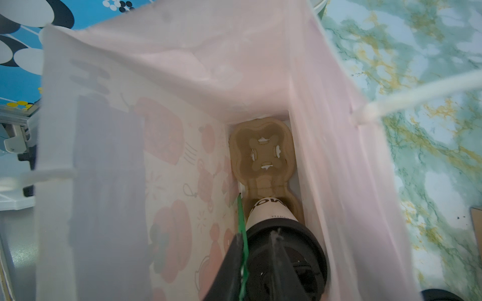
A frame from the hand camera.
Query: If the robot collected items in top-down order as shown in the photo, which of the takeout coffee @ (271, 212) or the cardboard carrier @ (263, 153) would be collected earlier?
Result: The cardboard carrier.
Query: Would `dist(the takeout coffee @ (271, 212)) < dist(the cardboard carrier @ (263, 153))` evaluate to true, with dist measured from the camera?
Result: Yes.
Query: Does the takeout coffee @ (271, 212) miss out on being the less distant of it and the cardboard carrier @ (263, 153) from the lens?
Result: No.
